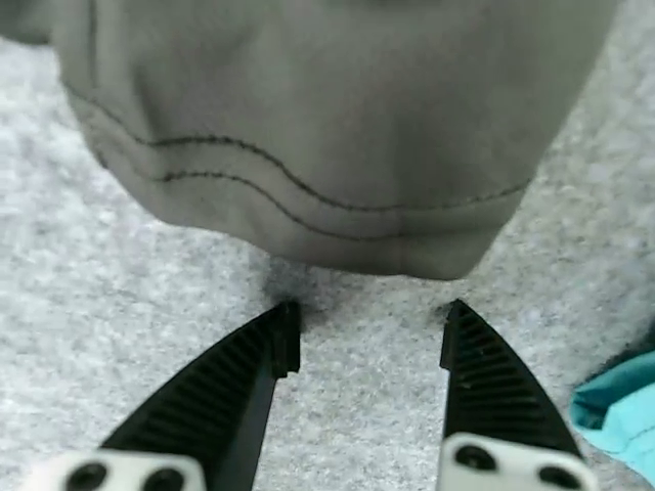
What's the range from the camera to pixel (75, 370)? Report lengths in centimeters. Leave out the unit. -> 12.3
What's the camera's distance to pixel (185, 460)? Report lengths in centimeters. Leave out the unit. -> 7.5
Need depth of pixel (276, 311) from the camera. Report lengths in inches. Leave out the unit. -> 4.4
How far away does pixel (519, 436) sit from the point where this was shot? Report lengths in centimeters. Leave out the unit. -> 8.1
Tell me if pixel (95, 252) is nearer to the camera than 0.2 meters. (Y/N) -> Y
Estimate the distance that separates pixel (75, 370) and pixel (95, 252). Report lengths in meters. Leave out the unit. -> 0.042
